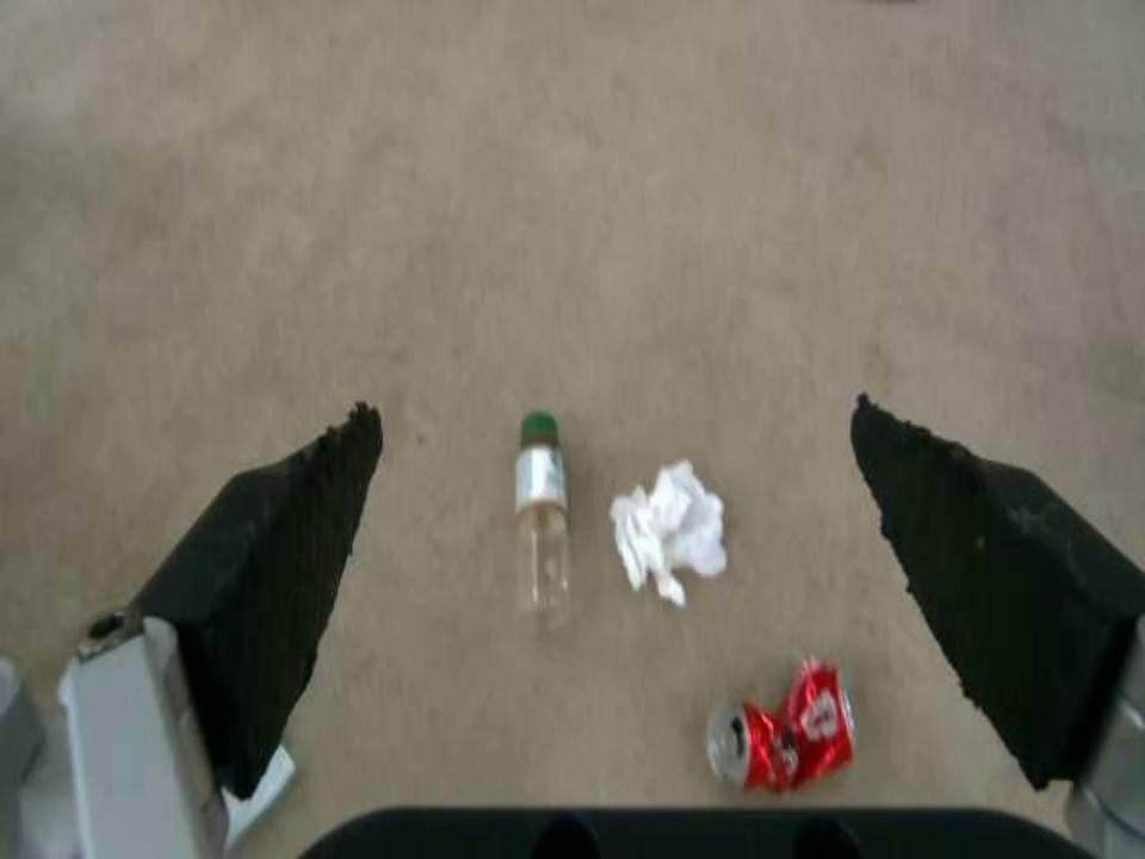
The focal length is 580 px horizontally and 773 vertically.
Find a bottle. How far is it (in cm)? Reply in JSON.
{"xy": [543, 524], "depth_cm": 56.2}
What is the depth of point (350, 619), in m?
0.561
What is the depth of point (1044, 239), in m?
0.784
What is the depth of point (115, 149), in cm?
88.9
